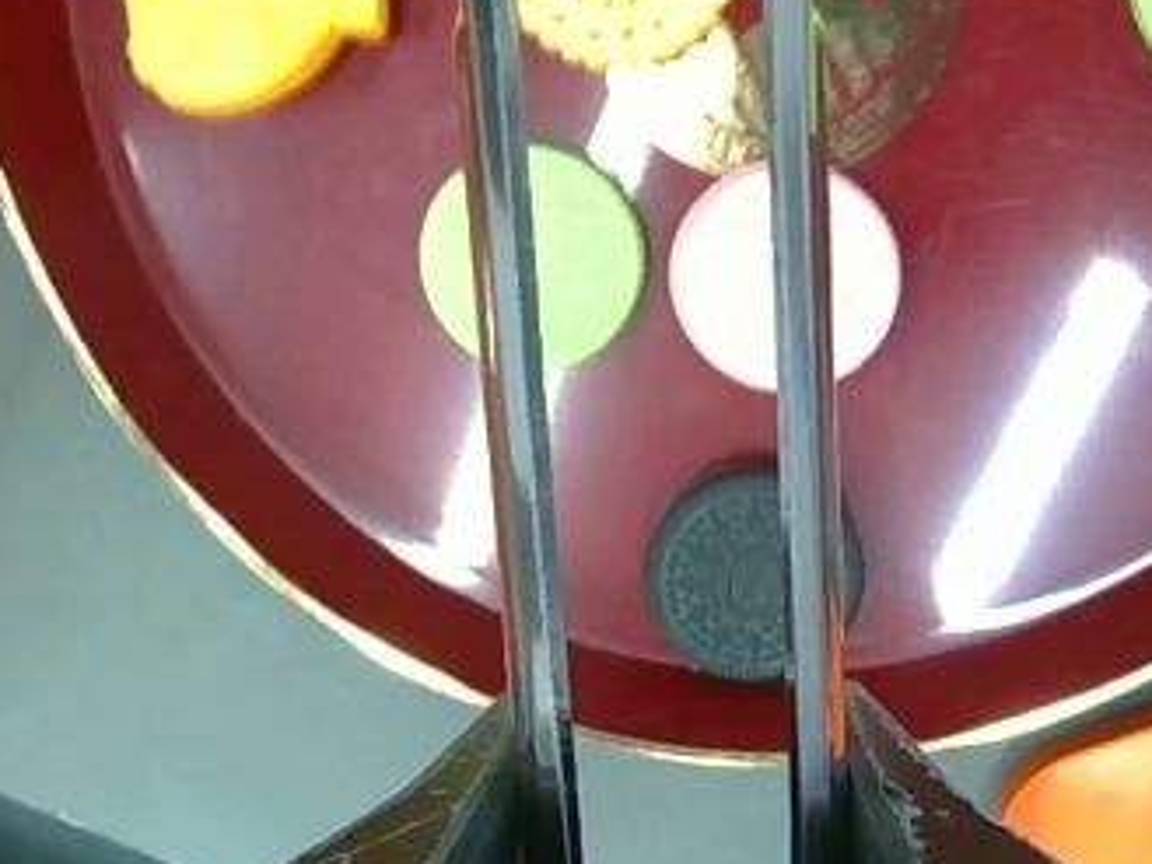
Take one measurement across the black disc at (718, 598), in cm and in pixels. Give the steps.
True size ≈ 4.3 cm
Opposite edges: (714, 478), (721, 677)
Apparent size = sqrt((721 - 714)^2 + (677 - 478)^2) = 199 px
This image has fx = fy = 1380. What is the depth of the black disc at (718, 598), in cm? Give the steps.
Depth = focal length * true size / apparent size = 1380 * 4.3 / 199 = 29.8 cm
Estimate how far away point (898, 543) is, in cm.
29.2
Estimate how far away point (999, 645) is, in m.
0.293
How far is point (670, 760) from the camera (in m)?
0.283
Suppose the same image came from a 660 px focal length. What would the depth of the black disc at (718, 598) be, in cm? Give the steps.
Depth = focal length * true size / apparent size = 660 * 4.3 / 199 = 14.3 cm
